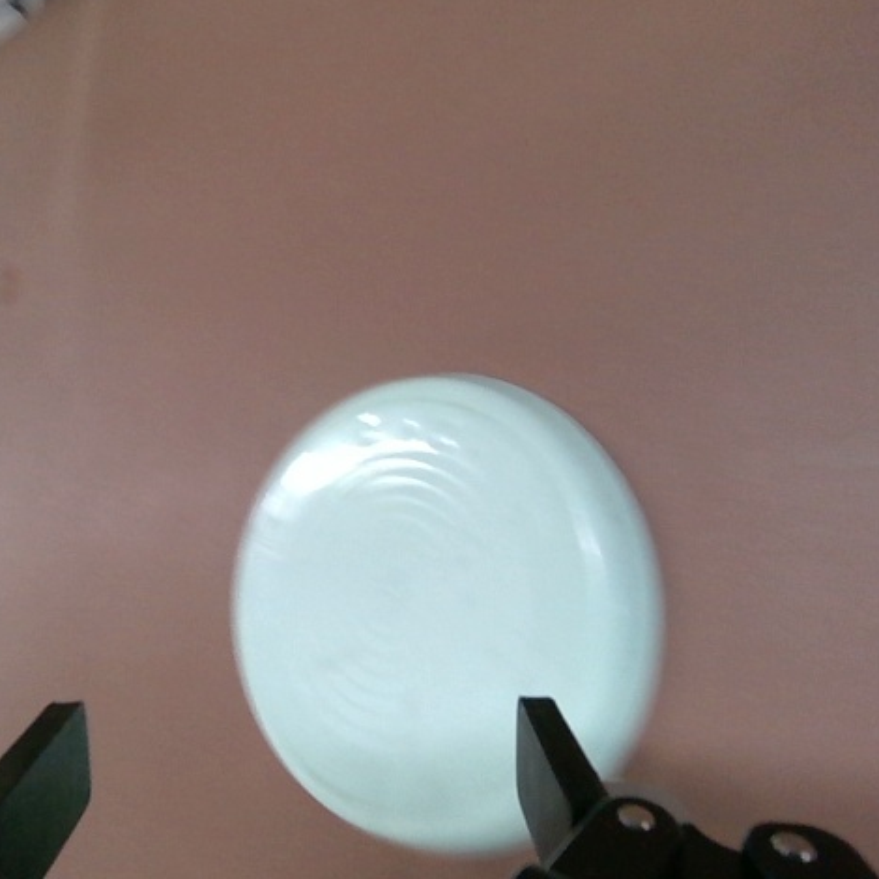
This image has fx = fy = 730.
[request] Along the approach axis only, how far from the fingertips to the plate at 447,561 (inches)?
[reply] 4.2
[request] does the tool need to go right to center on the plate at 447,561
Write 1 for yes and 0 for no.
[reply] 1
